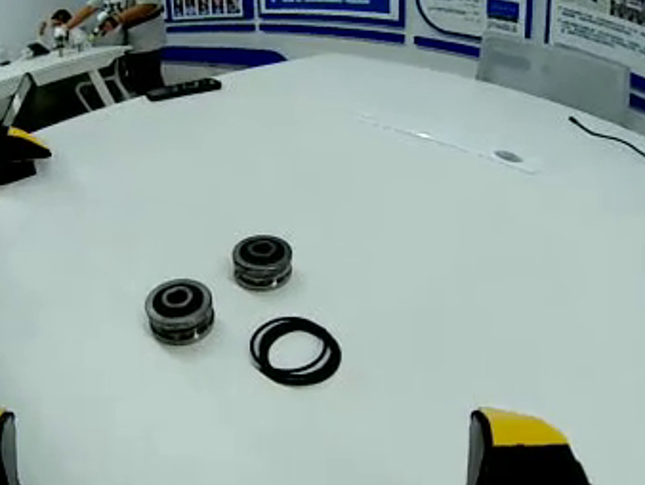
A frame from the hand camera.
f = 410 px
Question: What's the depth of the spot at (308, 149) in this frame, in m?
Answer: around 0.490 metres

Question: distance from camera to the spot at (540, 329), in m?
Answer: around 0.247 metres

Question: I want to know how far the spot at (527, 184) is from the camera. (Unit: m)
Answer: around 0.443 metres

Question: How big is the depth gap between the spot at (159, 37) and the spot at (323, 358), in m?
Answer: around 1.920 metres

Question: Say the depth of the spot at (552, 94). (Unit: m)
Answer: around 0.906 metres

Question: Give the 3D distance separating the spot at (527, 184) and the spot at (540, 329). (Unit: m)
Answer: around 0.253 metres

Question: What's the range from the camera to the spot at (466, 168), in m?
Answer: around 0.467 metres

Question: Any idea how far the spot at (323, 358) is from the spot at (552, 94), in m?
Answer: around 1.030 metres

